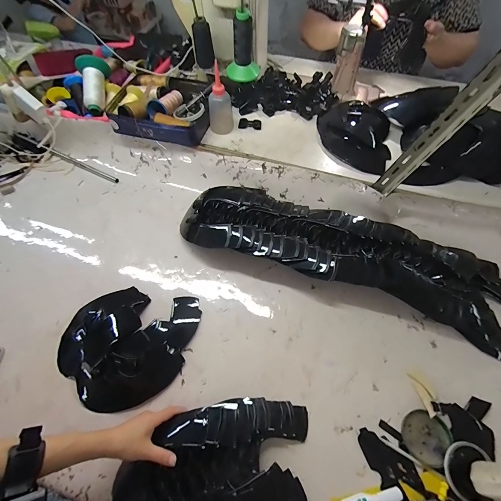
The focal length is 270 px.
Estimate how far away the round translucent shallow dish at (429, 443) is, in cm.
46.8
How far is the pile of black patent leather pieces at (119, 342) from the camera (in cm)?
53.3
